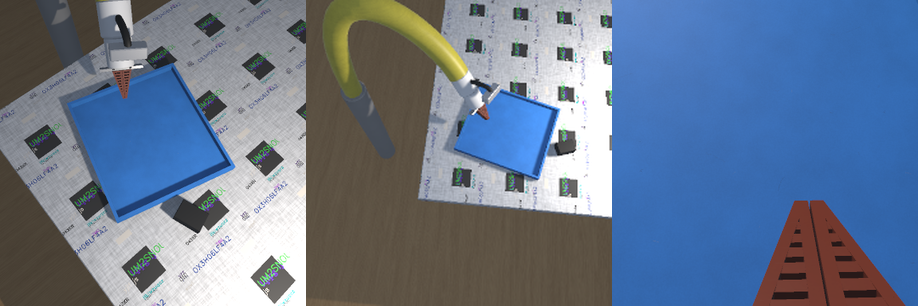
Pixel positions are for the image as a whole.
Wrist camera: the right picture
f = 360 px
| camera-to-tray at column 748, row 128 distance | 0.19 m |
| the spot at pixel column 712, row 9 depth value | 0.21 m |
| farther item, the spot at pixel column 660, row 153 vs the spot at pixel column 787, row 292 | The spot at pixel column 660, row 153 |
